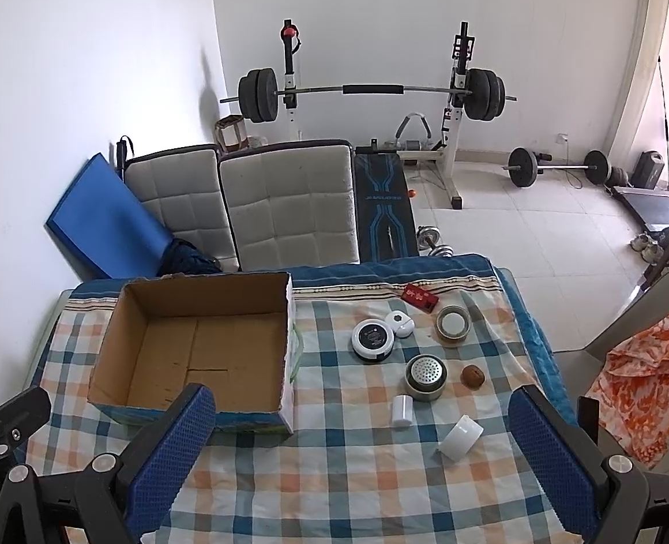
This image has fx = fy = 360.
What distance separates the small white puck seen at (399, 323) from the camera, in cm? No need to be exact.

Around 63 centimetres.

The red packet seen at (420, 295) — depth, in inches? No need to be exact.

Maybe 27 inches.

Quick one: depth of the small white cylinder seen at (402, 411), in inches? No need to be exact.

Estimated at 20 inches.

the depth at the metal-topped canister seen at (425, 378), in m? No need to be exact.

That's 0.52 metres.

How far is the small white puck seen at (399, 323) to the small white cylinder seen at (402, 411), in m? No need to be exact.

Roughly 0.17 metres in a straight line.

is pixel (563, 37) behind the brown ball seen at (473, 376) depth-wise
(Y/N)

Y.

